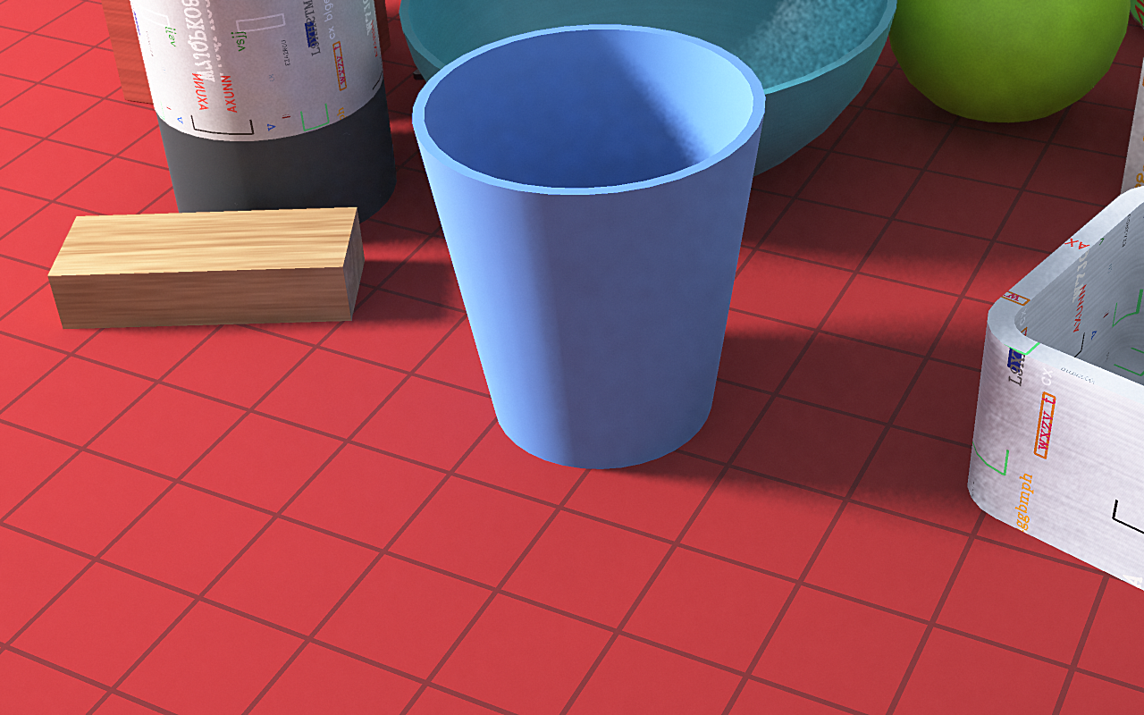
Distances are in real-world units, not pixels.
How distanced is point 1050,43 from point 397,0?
0.280 meters

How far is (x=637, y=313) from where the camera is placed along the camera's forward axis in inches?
16.17

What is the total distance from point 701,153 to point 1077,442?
5.00 inches

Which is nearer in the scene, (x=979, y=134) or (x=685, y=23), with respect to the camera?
(x=979, y=134)

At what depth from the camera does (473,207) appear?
1.306 feet

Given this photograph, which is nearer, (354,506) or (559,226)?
(559,226)

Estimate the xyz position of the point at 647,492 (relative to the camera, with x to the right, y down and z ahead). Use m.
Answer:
(0.020, 0.036, 0.441)

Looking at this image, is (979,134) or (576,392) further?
(979,134)

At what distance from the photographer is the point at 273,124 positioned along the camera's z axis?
0.520 metres

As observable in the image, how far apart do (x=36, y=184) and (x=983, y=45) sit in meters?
0.330

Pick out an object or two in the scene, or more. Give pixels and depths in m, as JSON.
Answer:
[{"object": "block", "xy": [209, 268], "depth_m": 0.502}]

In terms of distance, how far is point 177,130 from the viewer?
532mm

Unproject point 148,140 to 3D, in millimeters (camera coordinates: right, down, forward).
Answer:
(-155, -79, 609)

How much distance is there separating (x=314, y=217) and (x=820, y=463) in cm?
18.1

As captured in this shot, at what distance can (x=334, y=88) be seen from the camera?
52.4cm

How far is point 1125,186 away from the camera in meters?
0.536

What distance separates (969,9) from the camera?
54.2 centimetres

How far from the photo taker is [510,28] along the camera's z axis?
2.003 feet
